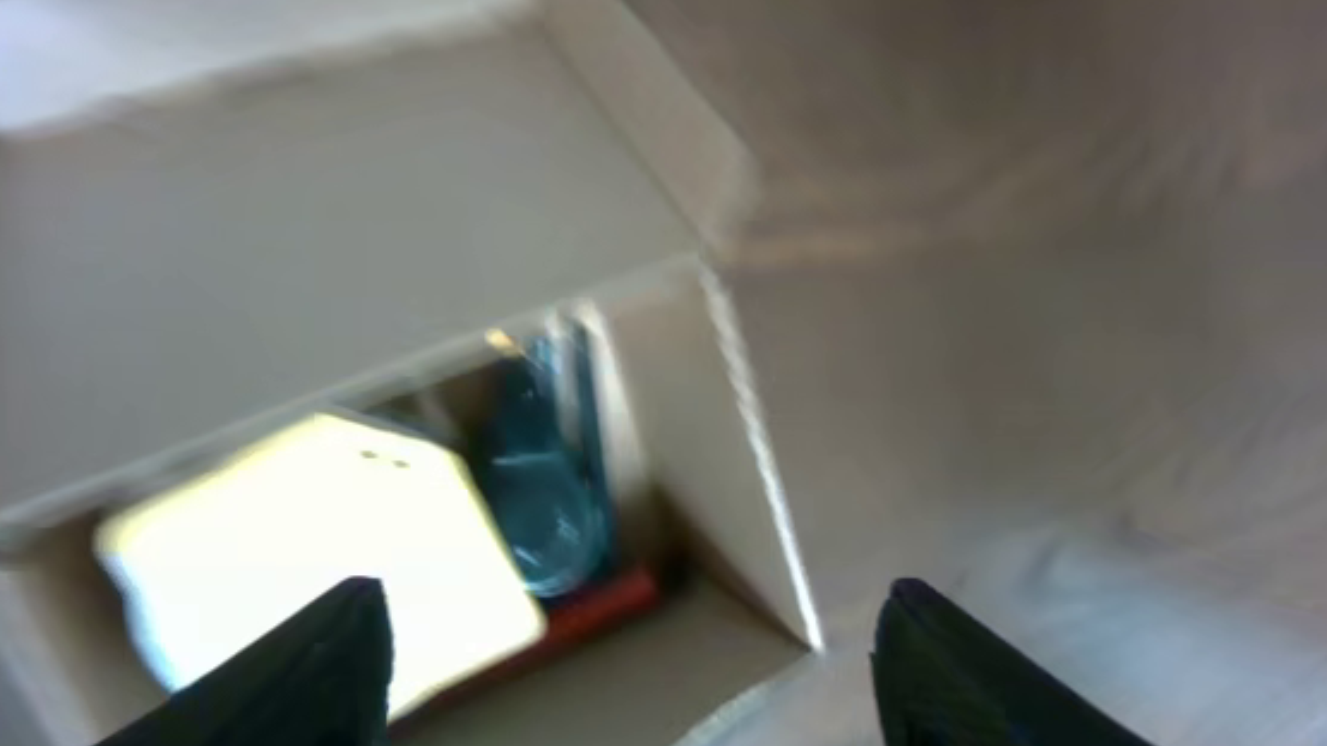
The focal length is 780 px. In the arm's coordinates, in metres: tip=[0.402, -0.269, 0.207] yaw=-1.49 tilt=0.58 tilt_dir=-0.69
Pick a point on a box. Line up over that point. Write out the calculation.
Box: pixel (202, 241)
Going straight down, the gripper lands at: (432, 450)
Gap right in the picture ≈ -0.056 m
Gap up in the picture ≈ 0.056 m
Picture right, in the arm's axes = (cos(yaw), sin(yaw)) = (cos(-1.49), sin(-1.49)) = (0.081, -0.997)
Picture up, in the arm's axes = (-sin(yaw), cos(yaw)) = (0.997, 0.081)
Move = gap right · picture right + gap up · picture up = -0.056 · (0.081, -0.997) + 0.056 · (0.997, 0.081) = (0.051, 0.060) m
Target = tip + move = (0.402, -0.269) + (0.051, 0.060) = (0.453, -0.209) m
Distance to move = √(0.051² + 0.060²) = 0.079 m
Lined up already (within 0.02 m)? 0.079 ≥ 0.02, so no
